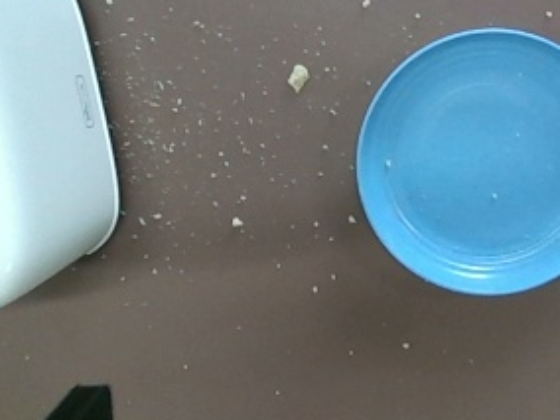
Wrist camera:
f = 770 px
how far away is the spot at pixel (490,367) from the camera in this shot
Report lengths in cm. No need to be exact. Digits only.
60
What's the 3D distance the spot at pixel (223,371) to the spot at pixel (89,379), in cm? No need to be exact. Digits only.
11
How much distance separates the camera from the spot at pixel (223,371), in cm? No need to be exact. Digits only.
64
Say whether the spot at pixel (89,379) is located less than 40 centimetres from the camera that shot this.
no
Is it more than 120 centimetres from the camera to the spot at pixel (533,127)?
no
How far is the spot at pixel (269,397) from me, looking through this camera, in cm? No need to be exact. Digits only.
64
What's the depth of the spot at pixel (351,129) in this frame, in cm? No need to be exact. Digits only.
58
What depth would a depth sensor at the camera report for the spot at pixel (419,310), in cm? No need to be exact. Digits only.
60
